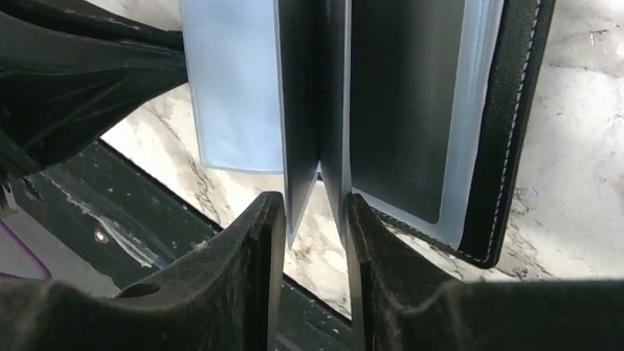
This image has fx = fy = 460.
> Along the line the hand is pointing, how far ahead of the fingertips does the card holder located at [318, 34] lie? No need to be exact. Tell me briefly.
Something like 0.05 m.
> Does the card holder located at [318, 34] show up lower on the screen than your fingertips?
No.
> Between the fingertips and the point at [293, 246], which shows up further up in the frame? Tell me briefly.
In the frame, the fingertips appear further up.
